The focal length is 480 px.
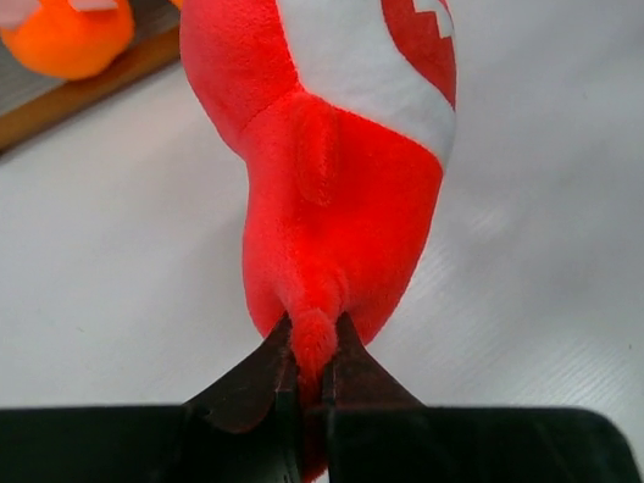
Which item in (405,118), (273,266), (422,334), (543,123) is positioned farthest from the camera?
(543,123)

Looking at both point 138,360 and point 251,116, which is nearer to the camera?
point 251,116

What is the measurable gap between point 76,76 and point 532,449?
1.403 ft

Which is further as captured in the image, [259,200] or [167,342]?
[167,342]

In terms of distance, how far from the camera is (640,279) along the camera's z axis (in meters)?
0.335

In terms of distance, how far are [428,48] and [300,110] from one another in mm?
53

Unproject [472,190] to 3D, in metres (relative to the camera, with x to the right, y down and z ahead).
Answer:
(0.117, -0.039, 0.367)

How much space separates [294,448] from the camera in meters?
0.088

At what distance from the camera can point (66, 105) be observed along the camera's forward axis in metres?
0.396

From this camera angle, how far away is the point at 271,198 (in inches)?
5.82

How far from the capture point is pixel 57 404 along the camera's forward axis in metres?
0.337

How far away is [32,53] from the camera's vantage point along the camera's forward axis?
35.0 centimetres

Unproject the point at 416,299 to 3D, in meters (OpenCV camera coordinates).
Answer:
(0.069, 0.042, 0.343)

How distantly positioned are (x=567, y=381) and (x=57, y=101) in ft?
1.450

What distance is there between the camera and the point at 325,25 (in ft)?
0.515

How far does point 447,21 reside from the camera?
0.589ft

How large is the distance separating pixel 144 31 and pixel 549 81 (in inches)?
13.45

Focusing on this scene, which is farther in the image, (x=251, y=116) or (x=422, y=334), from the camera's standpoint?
(x=422, y=334)

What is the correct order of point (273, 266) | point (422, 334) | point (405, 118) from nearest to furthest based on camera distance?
point (273, 266) → point (405, 118) → point (422, 334)

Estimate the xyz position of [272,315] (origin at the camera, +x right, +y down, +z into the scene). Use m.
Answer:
(-0.014, 0.021, 0.136)

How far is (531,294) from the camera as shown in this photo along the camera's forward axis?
1.108ft

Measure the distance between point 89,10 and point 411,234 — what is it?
0.313 meters
